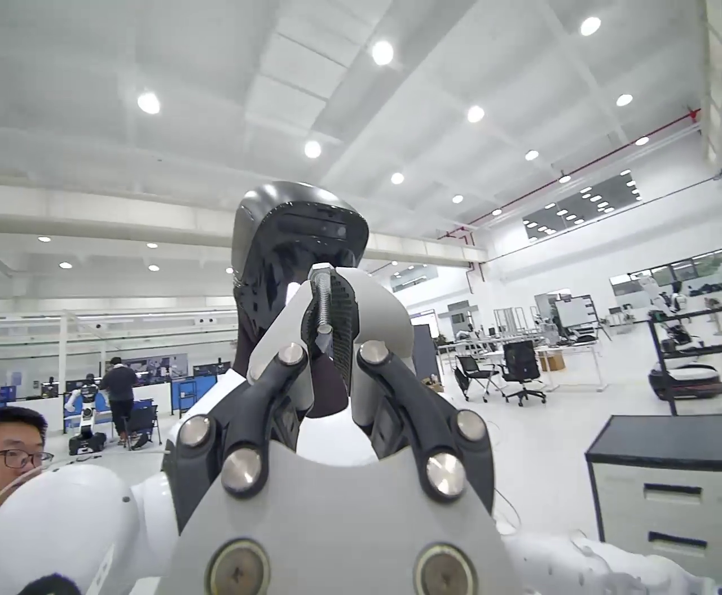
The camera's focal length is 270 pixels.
further back: the point at [258, 420] or the point at [92, 162]: point at [92, 162]
camera depth of the point at [637, 240] (metres): 3.91
the point at [424, 302] distance from lens (metres): 6.23
Distance (the point at [637, 240], the point at [576, 104]) (metres): 2.41
farther of the point at [576, 104] and the point at [133, 310]: point at [133, 310]
